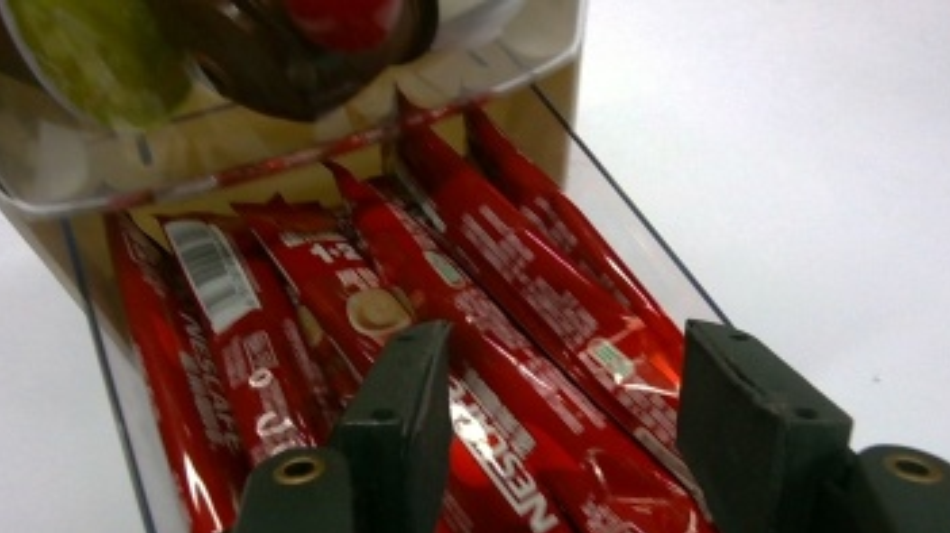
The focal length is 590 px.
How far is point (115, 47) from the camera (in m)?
0.100
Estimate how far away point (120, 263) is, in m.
0.134
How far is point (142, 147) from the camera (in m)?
0.111
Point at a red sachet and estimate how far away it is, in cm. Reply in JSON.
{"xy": [179, 369], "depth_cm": 12.2}
